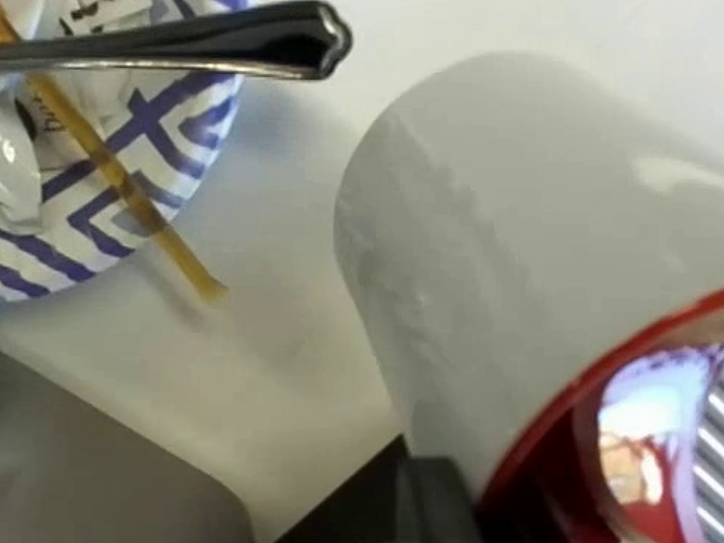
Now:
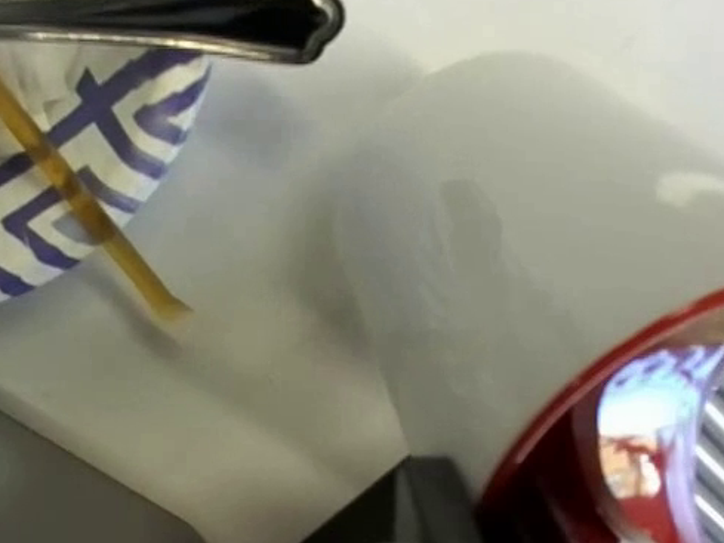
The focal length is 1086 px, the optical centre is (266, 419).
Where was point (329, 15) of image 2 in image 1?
[340, 39]
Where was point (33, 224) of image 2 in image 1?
[94, 220]
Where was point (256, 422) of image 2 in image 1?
[284, 390]
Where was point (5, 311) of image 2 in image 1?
[69, 295]
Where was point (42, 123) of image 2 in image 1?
[101, 135]
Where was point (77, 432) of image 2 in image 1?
[127, 403]
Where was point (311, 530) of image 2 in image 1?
[337, 485]
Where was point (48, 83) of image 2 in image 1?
[103, 102]
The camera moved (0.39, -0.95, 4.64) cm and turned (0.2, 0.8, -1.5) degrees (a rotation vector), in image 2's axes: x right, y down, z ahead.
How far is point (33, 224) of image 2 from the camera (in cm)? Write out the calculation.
Match in image 1: (94, 220)
Lens distortion: small
Corrected for the turn = (94, 220) rotated by (-0.2, -0.8, 1.5) degrees = (84, 219)
Shift in x = 84 - 33 = 51 px
Pixels from centre = 84 - 266 = -182 px
Depth = (focal length * move right - pixels from centre * move ahead) / shift = (1086 * 0.39 - (-182) * 4.64) / 51 = (423.54 - (-844.48)) / 51 = 1268.02 / 51 = 24.9 cm
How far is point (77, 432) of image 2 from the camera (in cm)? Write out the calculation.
Match in image 1: (127, 403)
Lens distortion: small
Corrected for the turn = (127, 403) rotated by (-0.2, -0.8, 1.5) degrees = (112, 403)
Shift in x = 112 - 77 = 35 px
Pixels from centre = 112 - 266 = -154 px
Depth = (focal length * move right - pixels from centre * move ahead) / shift = (1086 * 0.39 - (-154) * 4.64) / 35 = (423.54 - (-714.56)) / 35 = 1138.1 / 35 = 32.5 cm
